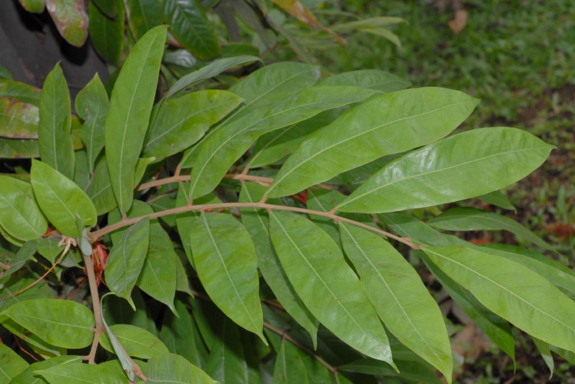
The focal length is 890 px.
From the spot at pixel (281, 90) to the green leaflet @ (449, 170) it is 16.4cm.
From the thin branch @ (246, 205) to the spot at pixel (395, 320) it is 12.3cm.
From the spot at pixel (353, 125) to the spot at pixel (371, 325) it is 12.1cm.
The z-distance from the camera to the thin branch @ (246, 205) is 55.9cm.
